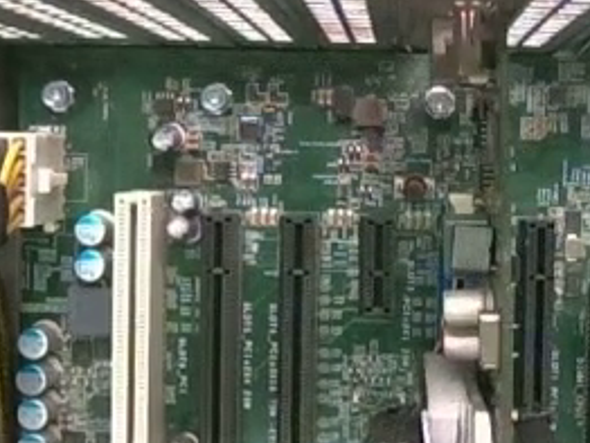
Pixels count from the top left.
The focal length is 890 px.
Give me the depth of the gpu at <460, 432>. Answer in cm. A rough figure will do. Format: JSON
=> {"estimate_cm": 14}
Give me the depth of the point at <21, 30>. Answer in cm. A rough figure will do. Format: JSON
=> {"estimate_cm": 21}
Give me the depth of the point at <16, 118>. Answer in cm. A rough figure will do. Format: JSON
=> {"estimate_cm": 24}
